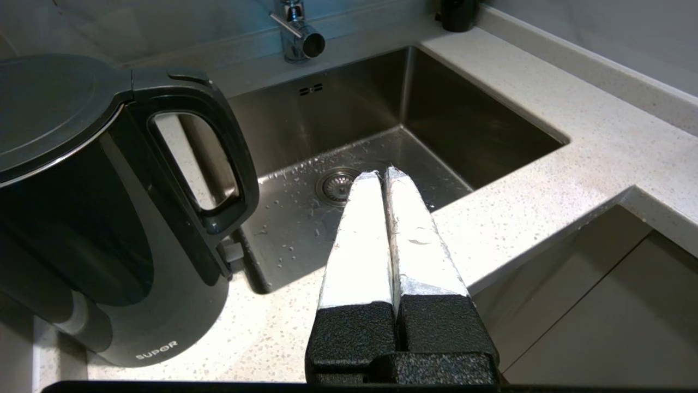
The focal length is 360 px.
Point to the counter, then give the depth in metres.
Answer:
[545, 180], 0.465 metres

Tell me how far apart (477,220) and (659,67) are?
420mm

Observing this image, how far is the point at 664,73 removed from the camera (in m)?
0.55

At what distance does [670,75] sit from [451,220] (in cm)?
44.4

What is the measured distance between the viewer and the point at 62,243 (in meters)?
0.20

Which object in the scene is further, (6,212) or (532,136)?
(532,136)

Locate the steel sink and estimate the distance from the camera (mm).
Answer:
[382,142], 855 mm

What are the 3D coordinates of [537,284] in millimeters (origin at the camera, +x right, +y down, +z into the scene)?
(376, 167, 699)

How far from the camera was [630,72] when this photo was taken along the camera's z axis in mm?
573

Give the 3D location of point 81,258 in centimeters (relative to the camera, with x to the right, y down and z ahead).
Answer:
(-16.3, 3.6, 21.3)

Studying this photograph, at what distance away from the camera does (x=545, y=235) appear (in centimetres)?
40.9

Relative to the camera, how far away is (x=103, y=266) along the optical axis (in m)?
0.23

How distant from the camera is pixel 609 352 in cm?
64.8

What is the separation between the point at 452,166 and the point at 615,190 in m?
0.36

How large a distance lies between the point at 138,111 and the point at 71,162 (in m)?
0.05

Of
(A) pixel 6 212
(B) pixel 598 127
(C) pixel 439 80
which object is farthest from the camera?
(C) pixel 439 80

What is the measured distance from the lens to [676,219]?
0.44 m

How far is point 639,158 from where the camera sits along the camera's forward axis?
490 millimetres

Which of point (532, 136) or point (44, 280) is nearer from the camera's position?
point (44, 280)
